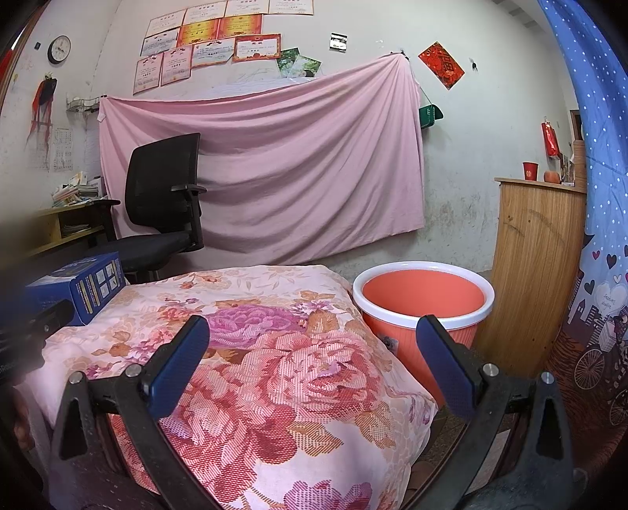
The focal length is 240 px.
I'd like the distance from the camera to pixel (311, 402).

144 millimeters

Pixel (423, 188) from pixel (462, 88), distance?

923 millimeters

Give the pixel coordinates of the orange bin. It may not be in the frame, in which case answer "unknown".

(422, 309)

